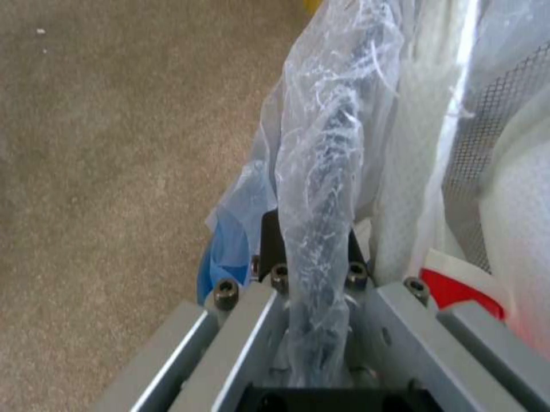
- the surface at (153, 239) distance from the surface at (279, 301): 34.7cm
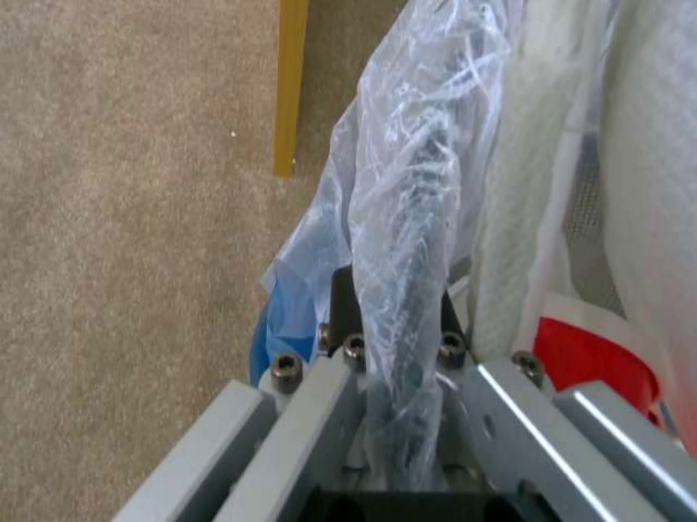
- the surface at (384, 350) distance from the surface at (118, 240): 40.9cm
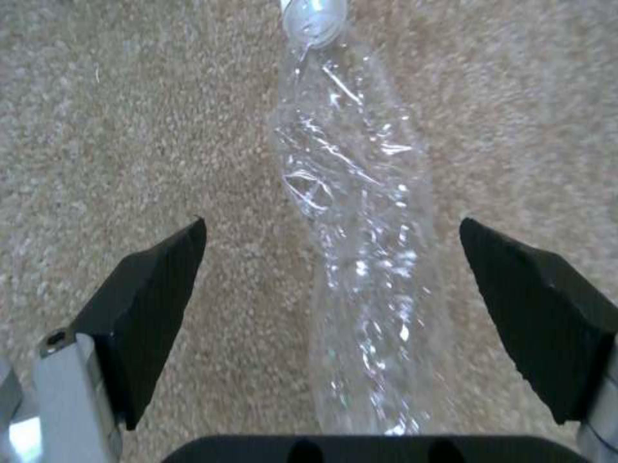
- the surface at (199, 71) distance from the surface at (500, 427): 20.8cm
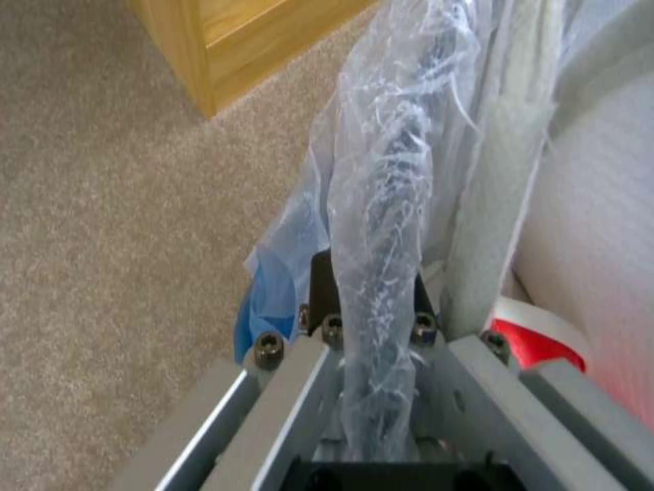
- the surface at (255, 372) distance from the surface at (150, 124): 44.7cm
